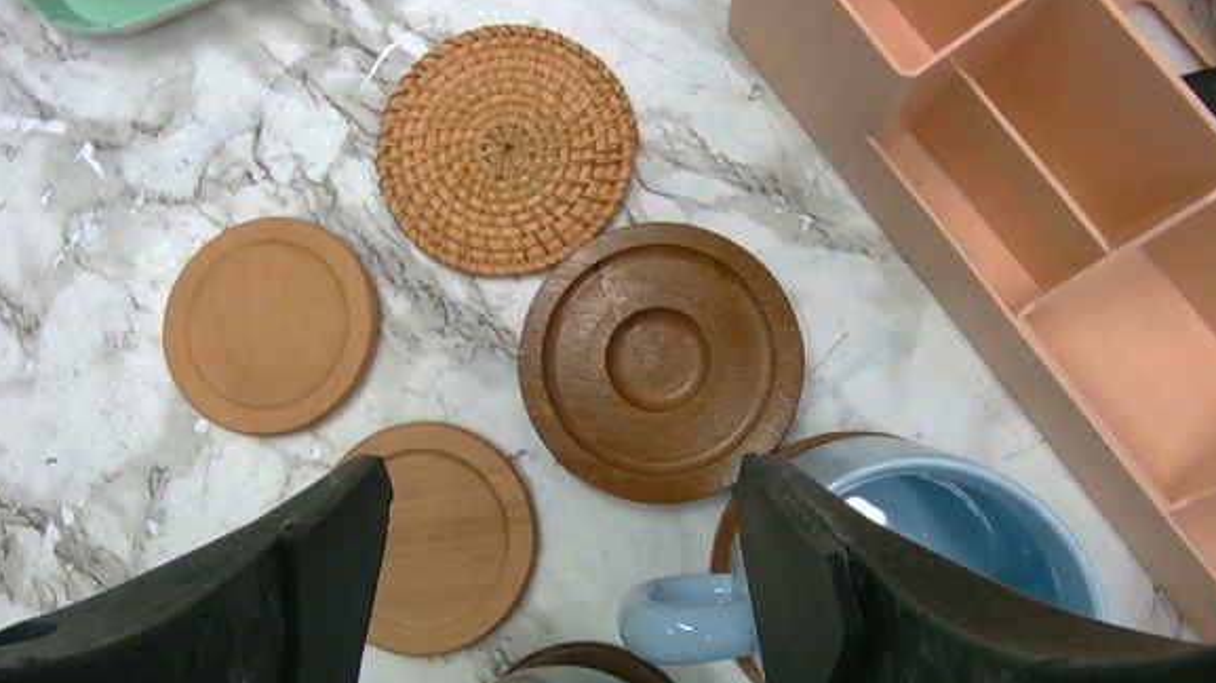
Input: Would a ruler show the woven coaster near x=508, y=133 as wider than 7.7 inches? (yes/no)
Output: No
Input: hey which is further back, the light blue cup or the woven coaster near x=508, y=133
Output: The woven coaster
